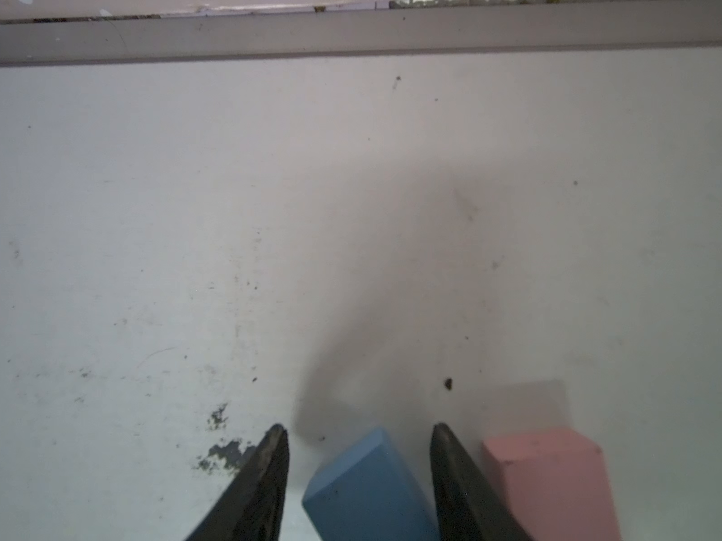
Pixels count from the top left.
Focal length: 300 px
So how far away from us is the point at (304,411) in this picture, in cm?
10.5
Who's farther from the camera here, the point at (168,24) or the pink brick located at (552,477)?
point at (168,24)
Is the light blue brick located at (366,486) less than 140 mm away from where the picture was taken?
yes
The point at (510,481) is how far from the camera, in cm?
8.6
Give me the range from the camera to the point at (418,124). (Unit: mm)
114
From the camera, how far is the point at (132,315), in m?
0.112
